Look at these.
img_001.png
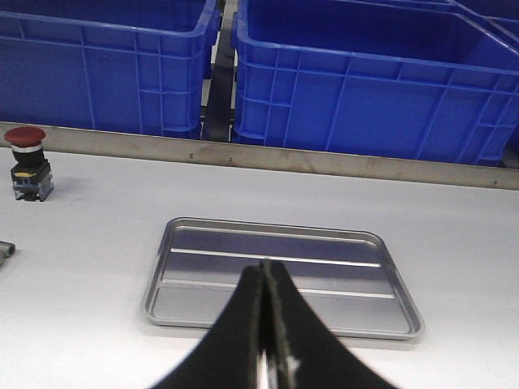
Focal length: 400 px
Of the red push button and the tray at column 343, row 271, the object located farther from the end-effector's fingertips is the red push button.
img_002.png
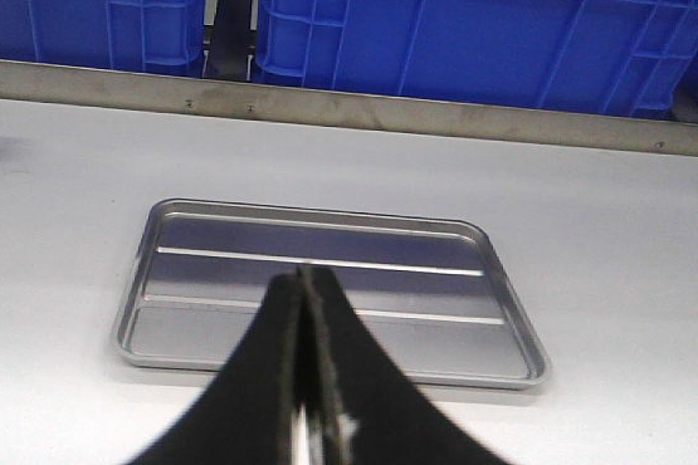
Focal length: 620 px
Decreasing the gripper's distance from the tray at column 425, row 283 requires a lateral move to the right.
